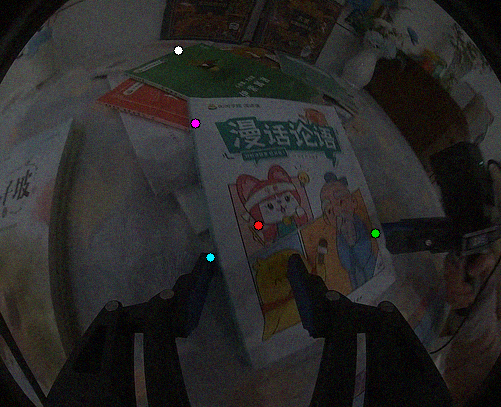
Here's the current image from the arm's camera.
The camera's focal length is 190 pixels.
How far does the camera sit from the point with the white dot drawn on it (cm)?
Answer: 22.2
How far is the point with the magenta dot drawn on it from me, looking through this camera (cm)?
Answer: 13.9
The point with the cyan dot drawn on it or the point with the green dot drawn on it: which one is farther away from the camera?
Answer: point with the green dot drawn on it
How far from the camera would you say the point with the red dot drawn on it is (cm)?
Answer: 12.8
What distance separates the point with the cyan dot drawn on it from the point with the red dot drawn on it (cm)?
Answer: 3.9
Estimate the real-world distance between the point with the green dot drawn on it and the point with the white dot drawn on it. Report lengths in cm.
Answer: 38.3
